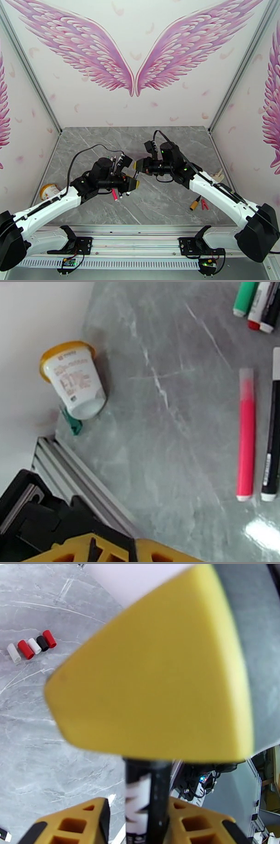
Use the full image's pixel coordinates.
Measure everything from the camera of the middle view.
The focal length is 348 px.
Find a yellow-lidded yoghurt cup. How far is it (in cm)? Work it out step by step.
Location: (73, 380)
Edge pixels: (62, 343), (82, 420)
Size in pixels = sqrt((82 - 62)**2 + (420 - 343)**2) = 80 px
Actual size ~ 12.9 cm
Distance = focal length * actual size / size in pixels = 348 * 12.9 / 80 = 56.1 cm
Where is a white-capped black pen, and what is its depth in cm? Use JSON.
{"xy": [274, 424], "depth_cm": 28.9}
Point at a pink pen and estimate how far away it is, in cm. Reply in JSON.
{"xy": [246, 432], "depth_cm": 31.6}
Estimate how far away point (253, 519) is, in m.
0.300
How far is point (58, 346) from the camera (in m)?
0.562
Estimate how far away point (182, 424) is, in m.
0.409
